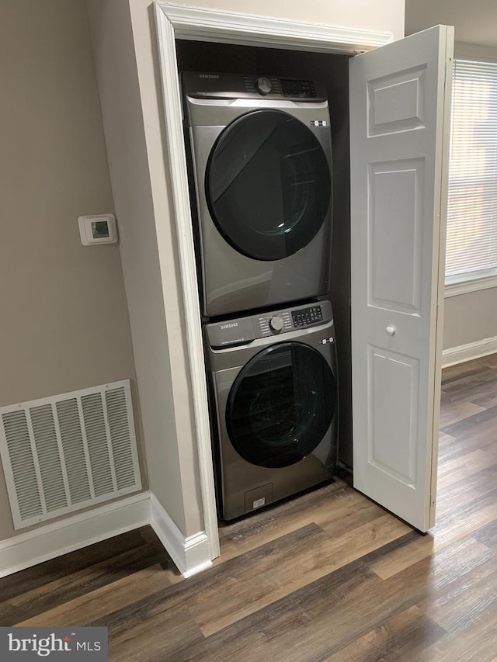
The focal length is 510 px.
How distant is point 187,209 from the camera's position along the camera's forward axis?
1.69 metres

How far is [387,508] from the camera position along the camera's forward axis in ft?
7.39

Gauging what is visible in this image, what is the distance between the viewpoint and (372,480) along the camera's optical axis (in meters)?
2.29

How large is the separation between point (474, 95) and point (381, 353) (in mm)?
2535

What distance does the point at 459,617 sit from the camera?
1.70 m

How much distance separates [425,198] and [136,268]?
3.51 feet

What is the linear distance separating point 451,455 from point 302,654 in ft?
4.78

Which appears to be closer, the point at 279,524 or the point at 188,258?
the point at 188,258

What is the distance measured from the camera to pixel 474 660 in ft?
5.07

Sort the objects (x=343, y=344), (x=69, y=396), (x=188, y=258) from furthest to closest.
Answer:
1. (x=343, y=344)
2. (x=69, y=396)
3. (x=188, y=258)

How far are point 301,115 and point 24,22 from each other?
1.03 meters

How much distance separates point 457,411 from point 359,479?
1.13 meters

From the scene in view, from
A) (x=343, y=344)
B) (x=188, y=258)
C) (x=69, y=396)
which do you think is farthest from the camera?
(x=343, y=344)

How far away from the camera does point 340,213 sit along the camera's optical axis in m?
2.34

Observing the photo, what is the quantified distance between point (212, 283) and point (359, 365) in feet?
2.53

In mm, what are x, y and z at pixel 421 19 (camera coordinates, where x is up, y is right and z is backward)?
(1814, 1004, -2955)

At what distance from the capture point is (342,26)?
1.84 m

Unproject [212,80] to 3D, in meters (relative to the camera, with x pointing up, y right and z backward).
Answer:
(0.89, -0.13, -1.81)

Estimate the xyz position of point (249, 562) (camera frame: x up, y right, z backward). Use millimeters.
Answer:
(-916, 5, -2014)

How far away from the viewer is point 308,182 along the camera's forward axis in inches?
82.7

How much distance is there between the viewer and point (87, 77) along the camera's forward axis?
1.87 metres

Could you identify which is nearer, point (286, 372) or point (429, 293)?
point (429, 293)

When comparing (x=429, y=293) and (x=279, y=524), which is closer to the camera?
(x=429, y=293)
